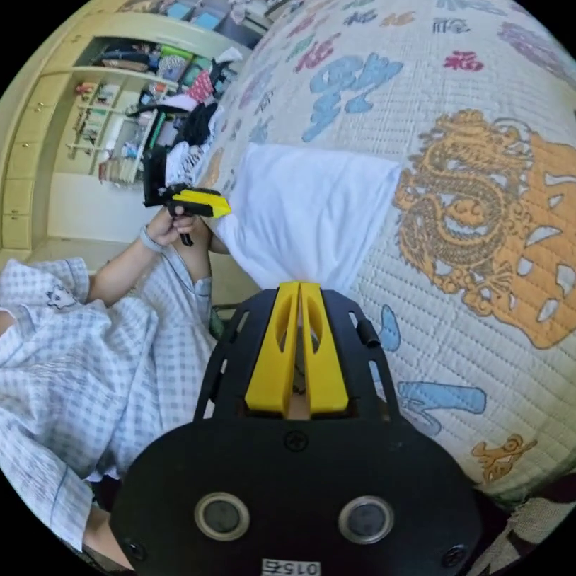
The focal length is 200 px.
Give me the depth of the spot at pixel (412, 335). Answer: 13.5 centimeters
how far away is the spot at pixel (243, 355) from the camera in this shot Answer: 7.6 centimeters
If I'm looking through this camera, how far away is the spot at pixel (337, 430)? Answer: 4.6 centimeters
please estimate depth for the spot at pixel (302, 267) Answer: 21.6 centimeters
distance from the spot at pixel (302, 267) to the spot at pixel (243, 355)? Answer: 15.3 centimeters
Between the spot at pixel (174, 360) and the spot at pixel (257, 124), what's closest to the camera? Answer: The spot at pixel (174, 360)
